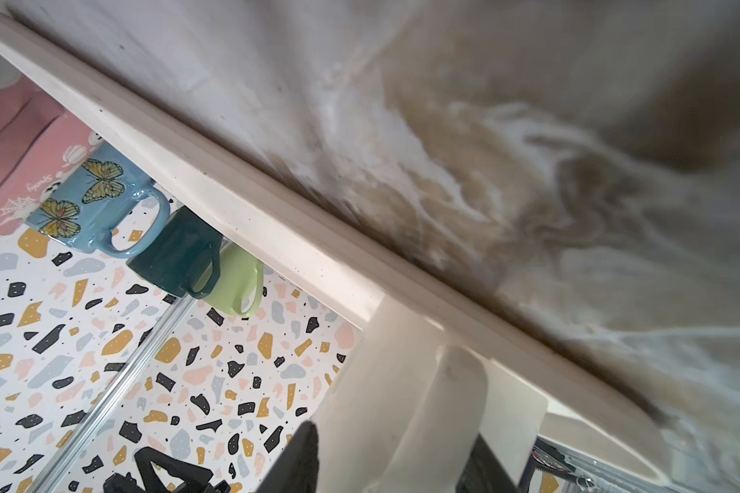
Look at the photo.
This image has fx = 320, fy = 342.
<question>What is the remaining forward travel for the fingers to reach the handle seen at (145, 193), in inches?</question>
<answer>about 12.1 inches</answer>
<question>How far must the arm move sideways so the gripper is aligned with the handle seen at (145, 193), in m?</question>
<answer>left 0.275 meters</answer>
